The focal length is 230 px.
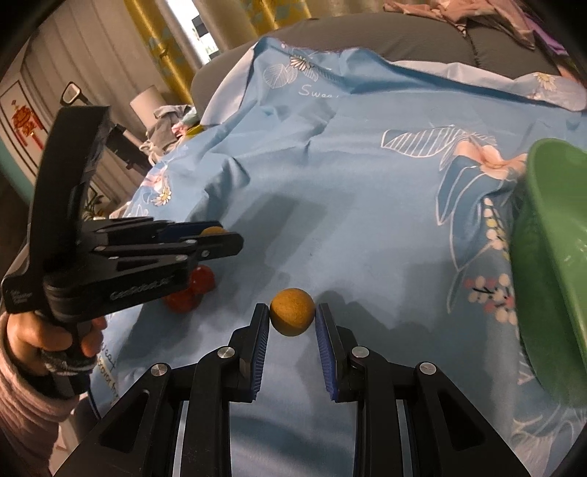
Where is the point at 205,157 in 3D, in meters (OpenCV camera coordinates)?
(-0.144, -0.156, 0.332)

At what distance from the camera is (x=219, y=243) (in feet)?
0.51

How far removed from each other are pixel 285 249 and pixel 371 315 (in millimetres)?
94

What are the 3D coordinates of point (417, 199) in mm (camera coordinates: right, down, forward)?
(111, -47, 176)

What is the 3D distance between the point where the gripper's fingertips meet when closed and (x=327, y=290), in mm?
41

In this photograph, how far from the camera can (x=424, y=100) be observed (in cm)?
28.0

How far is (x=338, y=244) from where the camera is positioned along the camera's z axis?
0.594ft

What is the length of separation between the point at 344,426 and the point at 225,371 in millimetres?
82

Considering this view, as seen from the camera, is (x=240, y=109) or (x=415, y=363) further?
(x=240, y=109)

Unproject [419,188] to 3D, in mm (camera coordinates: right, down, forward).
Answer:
(118, -59, 180)

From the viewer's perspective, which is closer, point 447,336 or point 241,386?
point 241,386

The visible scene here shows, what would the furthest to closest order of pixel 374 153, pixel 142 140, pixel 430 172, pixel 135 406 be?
pixel 142 140 → pixel 374 153 → pixel 430 172 → pixel 135 406

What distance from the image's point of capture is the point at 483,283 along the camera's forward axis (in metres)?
0.10

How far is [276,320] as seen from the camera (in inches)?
4.51

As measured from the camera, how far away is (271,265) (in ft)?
0.63

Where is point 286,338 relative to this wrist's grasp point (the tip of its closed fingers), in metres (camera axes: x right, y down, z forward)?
(-0.005, 0.024, 0.020)

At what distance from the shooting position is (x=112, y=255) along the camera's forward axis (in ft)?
0.32

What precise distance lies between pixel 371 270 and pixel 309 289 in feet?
0.16

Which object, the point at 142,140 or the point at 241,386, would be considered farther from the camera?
the point at 142,140

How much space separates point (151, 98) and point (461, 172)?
1.23 meters

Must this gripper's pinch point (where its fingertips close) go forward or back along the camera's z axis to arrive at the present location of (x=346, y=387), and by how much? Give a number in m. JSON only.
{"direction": "back", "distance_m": 0.063}

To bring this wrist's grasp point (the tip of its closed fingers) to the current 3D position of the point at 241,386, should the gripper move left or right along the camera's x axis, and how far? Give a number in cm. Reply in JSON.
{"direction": "left", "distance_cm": 1.8}

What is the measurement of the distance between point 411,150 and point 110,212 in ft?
8.17

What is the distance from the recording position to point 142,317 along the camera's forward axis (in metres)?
0.17

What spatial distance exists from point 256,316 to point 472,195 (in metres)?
0.17

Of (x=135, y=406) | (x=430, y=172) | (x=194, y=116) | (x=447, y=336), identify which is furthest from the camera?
(x=194, y=116)

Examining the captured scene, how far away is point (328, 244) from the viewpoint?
0.608 feet
